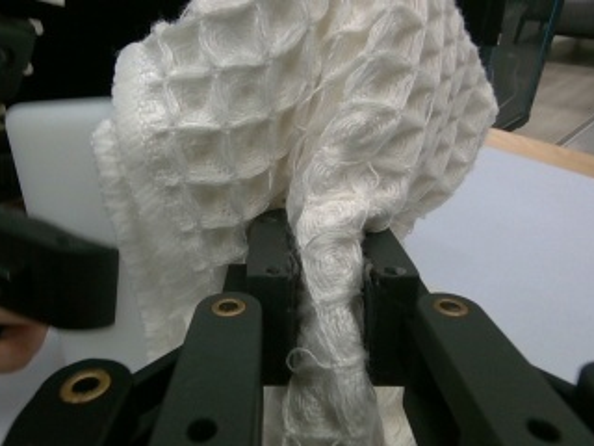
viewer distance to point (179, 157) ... 3.4 inches
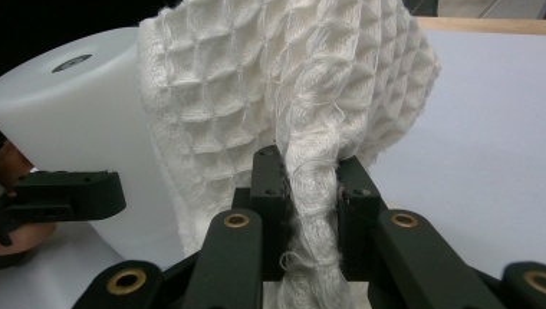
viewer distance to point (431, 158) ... 8.3 inches
